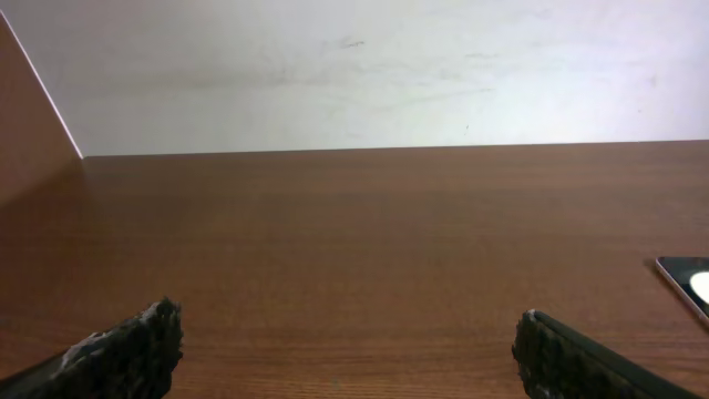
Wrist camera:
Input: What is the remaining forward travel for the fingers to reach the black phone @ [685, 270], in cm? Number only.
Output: 20.0
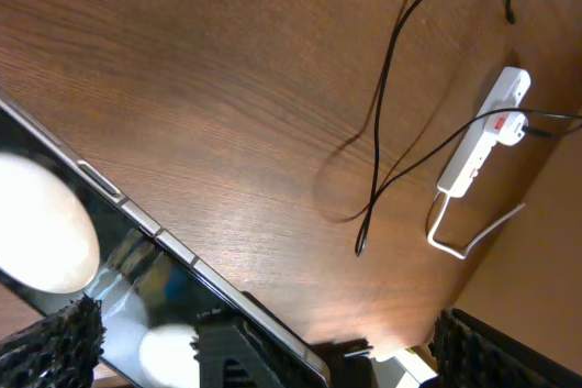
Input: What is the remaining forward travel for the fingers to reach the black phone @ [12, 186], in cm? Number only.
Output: 3.5
